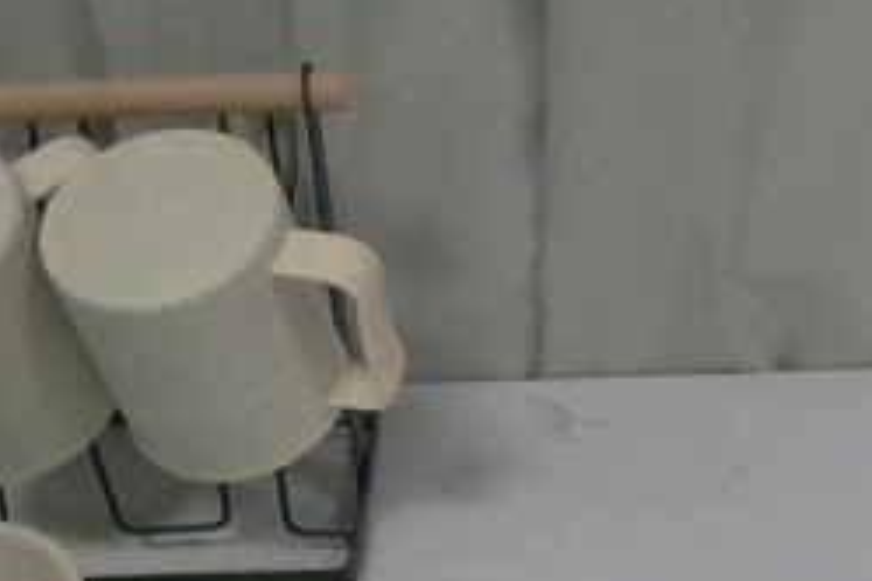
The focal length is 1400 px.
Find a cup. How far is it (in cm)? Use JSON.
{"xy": [183, 267], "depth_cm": 41.3}
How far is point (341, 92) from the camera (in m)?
0.475
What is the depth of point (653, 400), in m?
0.628
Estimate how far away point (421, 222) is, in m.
0.583
